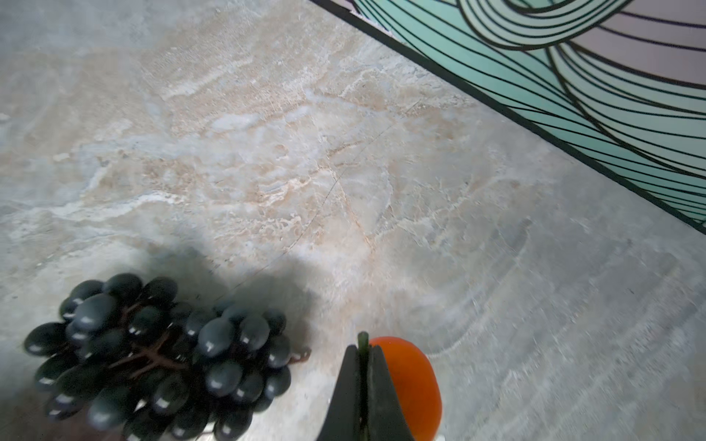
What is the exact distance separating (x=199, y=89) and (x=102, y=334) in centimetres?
17.5

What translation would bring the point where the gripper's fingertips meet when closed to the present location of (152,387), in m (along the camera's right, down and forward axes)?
(-0.106, 0.030, 0.031)

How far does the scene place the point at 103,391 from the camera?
121 millimetres

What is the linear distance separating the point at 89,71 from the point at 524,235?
0.38 m

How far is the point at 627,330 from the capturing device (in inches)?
8.24

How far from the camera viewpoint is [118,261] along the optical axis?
0.606 ft

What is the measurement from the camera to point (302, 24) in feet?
0.73

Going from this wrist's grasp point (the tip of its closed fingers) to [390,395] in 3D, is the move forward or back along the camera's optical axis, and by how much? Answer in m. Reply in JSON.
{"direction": "back", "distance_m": 0.025}

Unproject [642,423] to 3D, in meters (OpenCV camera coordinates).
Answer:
(0.229, 0.156, 0.200)

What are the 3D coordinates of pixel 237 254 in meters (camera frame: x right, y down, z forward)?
(-0.095, 0.026, 0.192)

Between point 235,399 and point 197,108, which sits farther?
point 197,108

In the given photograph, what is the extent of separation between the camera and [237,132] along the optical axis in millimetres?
205

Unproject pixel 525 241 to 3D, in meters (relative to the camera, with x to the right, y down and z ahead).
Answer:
(0.142, 0.018, 0.212)

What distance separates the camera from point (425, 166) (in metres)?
0.21

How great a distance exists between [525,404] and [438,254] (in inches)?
5.01

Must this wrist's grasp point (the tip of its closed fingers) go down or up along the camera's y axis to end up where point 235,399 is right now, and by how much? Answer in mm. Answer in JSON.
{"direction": "down", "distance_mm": 46}

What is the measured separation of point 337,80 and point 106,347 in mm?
228

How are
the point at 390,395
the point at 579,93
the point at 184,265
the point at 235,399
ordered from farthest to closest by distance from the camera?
1. the point at 579,93
2. the point at 184,265
3. the point at 235,399
4. the point at 390,395

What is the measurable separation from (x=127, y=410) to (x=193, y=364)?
3.0 cm

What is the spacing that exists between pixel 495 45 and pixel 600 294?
21.9 cm

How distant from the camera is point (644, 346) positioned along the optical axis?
209 millimetres

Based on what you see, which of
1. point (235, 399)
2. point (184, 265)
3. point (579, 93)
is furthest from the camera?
point (579, 93)

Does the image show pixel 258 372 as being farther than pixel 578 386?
No

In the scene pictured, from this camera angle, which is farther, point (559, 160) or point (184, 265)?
point (559, 160)

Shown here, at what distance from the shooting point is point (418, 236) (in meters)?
0.20

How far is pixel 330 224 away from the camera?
7.91 inches

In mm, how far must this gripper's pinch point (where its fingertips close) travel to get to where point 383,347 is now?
13
